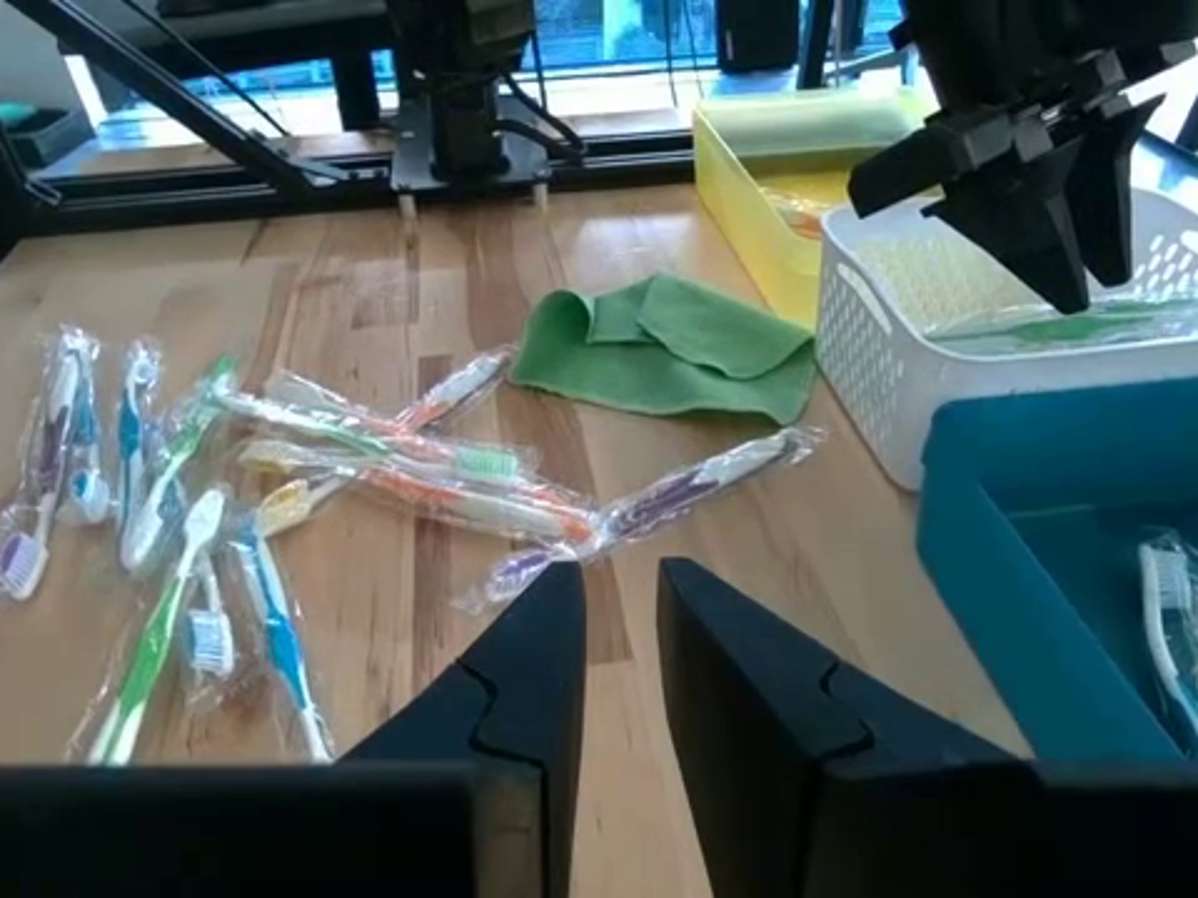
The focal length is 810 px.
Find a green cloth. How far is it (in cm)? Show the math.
Position in the image: (657, 347)
Endpoints: (531, 316), (811, 380)
Apparent size = √((811 - 531)² + (380 - 316)²) = 287 px
True size ≈ 16.4 cm
Distance from the camera = focal length × true size / apparent size = 810 × 16.4 / 287 = 46.3 cm
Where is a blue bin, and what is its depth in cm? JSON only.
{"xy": [1074, 470], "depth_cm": 35.7}
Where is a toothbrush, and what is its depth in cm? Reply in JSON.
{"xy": [26, 550], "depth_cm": 36.5}
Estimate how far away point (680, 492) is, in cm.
38.9
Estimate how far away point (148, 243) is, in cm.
61.5
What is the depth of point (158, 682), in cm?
31.5
